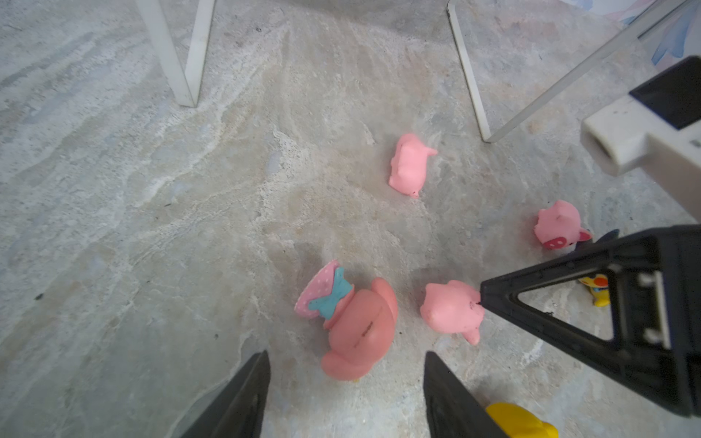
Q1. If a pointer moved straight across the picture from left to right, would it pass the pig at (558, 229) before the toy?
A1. no

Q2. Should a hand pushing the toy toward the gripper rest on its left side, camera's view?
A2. no

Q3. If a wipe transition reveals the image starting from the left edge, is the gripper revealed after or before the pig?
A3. before

